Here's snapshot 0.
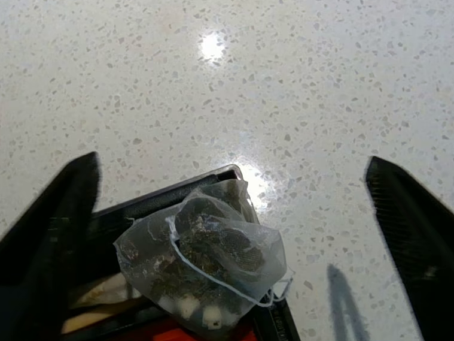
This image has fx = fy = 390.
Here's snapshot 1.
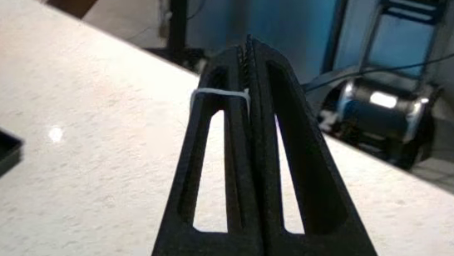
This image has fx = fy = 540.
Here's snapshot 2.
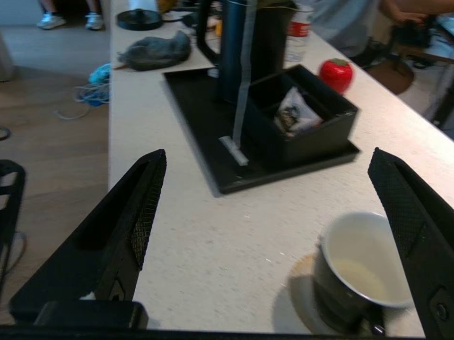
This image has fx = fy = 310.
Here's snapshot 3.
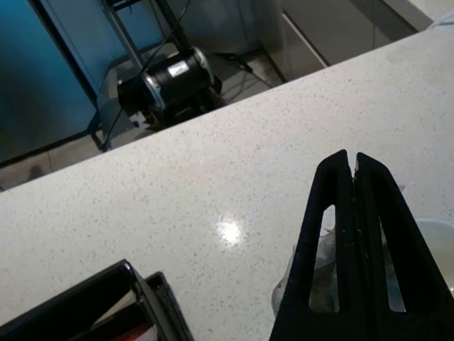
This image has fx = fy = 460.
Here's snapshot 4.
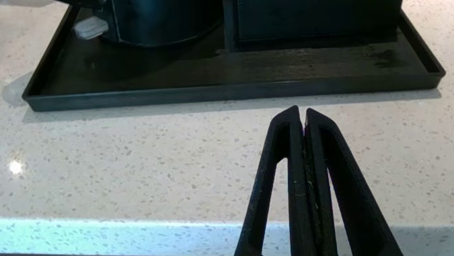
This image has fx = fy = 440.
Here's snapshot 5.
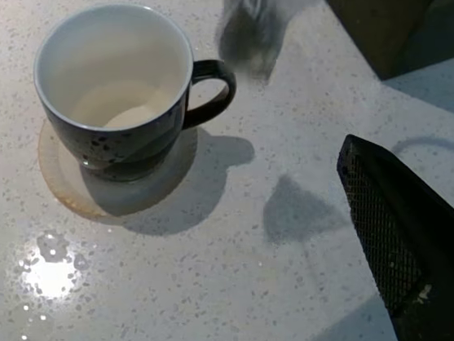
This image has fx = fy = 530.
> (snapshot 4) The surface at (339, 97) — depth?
38.2 centimeters
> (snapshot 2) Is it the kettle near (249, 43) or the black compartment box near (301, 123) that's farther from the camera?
The kettle
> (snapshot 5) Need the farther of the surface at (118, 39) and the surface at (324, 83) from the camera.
The surface at (324, 83)
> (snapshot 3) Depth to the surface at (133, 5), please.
150.2 centimeters
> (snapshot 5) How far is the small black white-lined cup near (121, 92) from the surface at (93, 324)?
15.0 centimeters
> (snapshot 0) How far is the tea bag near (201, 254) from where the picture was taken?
11.8 centimeters
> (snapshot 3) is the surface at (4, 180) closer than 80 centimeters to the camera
No
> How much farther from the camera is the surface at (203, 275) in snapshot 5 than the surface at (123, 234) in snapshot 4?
5.4 centimeters
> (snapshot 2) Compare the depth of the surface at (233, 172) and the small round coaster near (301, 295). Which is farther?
The surface at (233, 172)
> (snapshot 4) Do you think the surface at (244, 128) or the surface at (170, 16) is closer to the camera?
The surface at (244, 128)
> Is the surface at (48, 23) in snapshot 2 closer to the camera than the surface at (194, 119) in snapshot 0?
No
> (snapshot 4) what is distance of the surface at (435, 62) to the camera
38.5 centimeters
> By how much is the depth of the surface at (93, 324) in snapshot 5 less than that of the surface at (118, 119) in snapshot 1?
23.8 centimeters
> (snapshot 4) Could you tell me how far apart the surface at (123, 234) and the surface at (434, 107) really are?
27.2 centimeters
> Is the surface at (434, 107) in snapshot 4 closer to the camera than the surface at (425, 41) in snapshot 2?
Yes
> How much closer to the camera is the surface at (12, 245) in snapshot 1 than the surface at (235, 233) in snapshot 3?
7.0 centimeters
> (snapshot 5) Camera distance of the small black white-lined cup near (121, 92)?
33.3 centimeters
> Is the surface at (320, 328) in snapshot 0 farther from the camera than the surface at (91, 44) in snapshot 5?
No
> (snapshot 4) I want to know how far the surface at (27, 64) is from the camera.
44.3 centimeters
